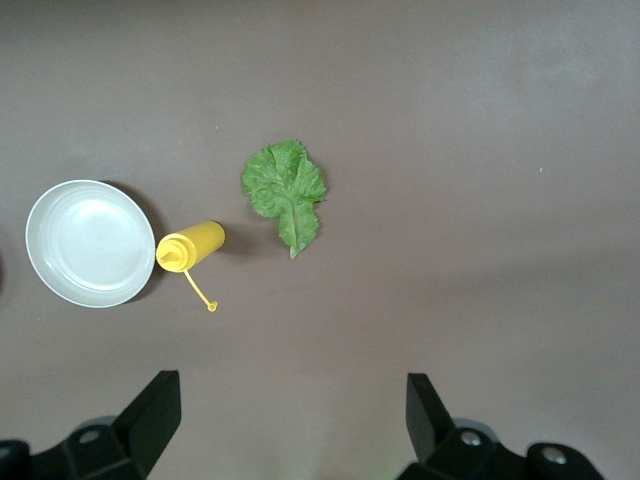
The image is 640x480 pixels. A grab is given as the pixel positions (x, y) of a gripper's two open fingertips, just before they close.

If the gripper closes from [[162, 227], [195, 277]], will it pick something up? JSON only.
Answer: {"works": true}

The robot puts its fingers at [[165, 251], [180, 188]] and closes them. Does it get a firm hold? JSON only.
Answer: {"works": false, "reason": "finger_hits_object"}

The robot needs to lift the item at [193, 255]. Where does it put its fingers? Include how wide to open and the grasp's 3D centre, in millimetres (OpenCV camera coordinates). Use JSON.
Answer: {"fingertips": [[169, 225], [198, 274]], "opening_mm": 72, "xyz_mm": [-175, 11, 491]}

